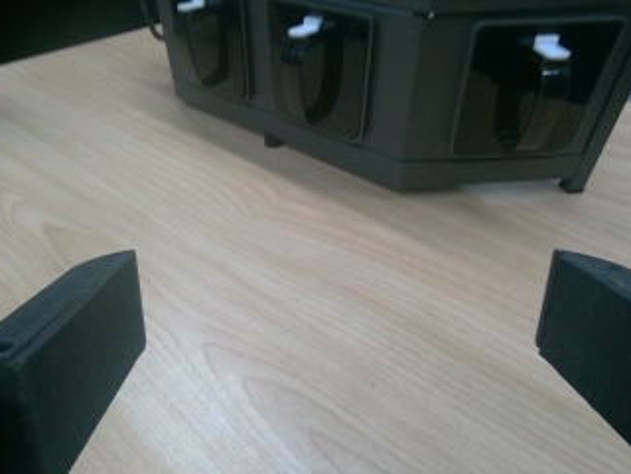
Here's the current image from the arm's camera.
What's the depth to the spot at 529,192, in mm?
318

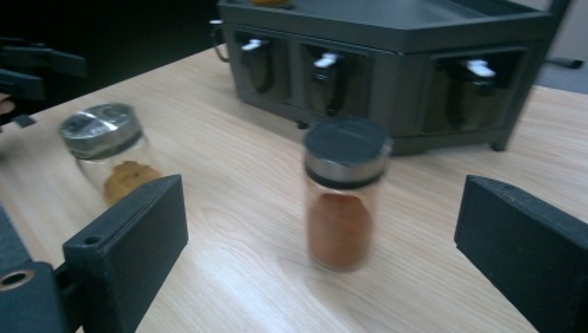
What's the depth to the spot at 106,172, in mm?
247

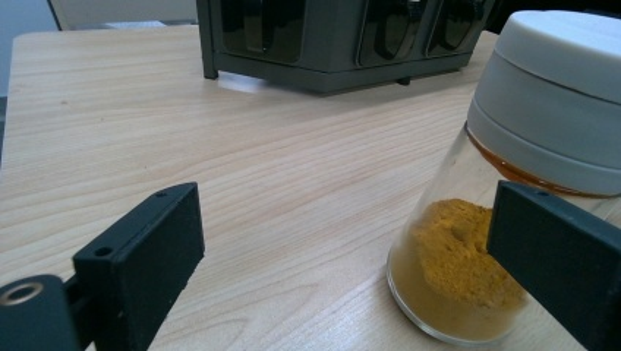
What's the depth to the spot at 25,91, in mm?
352

